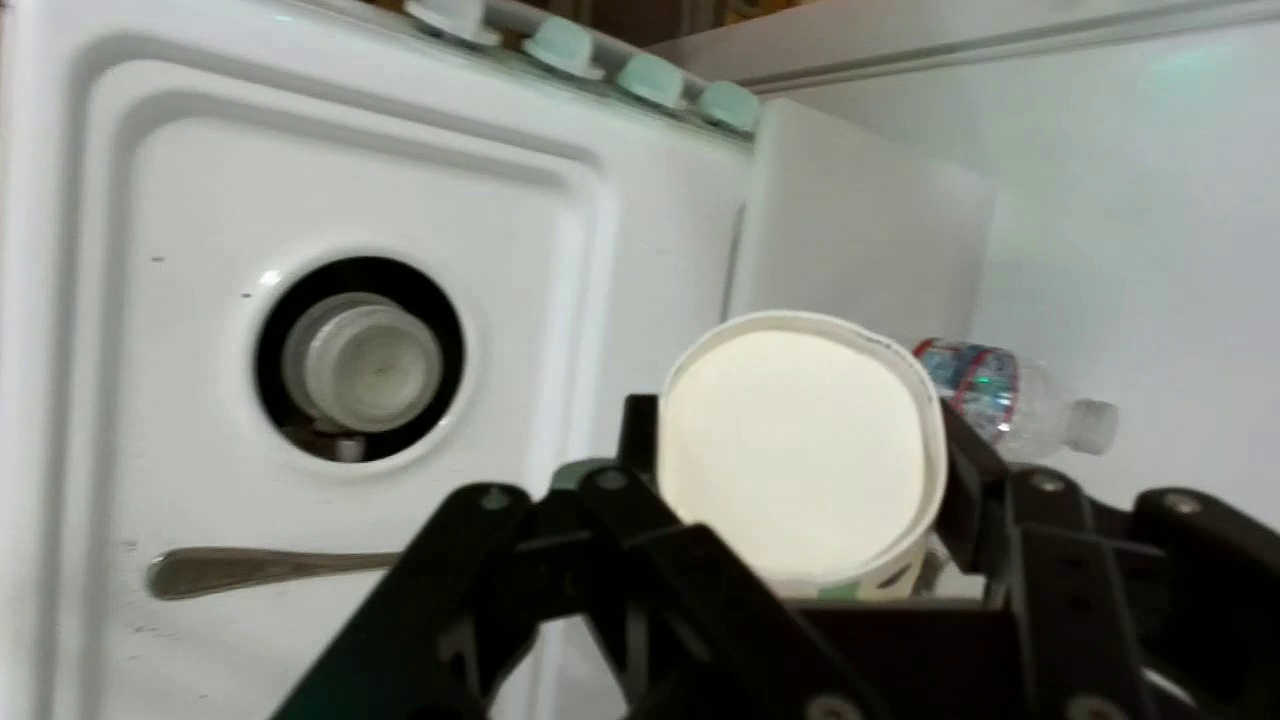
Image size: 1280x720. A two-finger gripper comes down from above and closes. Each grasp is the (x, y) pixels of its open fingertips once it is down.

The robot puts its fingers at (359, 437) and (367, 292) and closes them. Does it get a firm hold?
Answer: Yes

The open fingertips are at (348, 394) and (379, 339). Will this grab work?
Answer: No

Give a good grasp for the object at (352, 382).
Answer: [[320, 446], [405, 289]]

